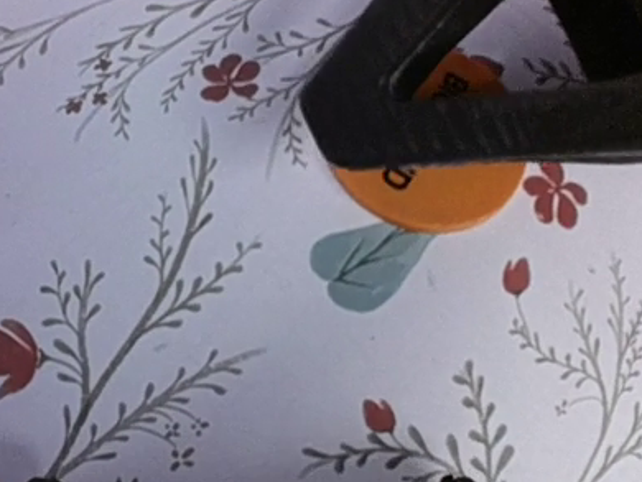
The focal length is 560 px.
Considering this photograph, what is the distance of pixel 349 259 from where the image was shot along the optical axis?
0.378ft

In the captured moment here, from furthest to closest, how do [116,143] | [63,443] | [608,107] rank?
[116,143], [63,443], [608,107]

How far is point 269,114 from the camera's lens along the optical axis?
12.5 cm

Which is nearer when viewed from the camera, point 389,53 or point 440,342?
point 389,53

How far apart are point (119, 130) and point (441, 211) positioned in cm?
7.4

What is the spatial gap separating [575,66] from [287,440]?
11.7 cm

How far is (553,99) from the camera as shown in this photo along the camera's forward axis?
0.251 ft

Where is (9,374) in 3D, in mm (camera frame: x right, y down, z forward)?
(-64, 28, 102)

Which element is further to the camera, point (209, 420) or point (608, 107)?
point (209, 420)

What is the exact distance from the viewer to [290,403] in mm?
105

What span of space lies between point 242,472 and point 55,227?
6.6 centimetres

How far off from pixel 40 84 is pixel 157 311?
67mm

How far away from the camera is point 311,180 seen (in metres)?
0.12

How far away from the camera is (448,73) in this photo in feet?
0.43

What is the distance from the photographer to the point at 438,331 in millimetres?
112

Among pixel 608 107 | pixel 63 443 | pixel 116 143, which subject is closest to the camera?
pixel 608 107

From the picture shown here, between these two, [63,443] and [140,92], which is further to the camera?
[140,92]

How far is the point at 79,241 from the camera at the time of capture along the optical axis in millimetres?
112

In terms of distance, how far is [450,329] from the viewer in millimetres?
112

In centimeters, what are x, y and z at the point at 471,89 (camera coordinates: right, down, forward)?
(3.7, -3.7, 13.1)

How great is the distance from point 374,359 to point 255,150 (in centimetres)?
5.1

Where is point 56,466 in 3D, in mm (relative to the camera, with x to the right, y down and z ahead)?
(-51, 46, 97)
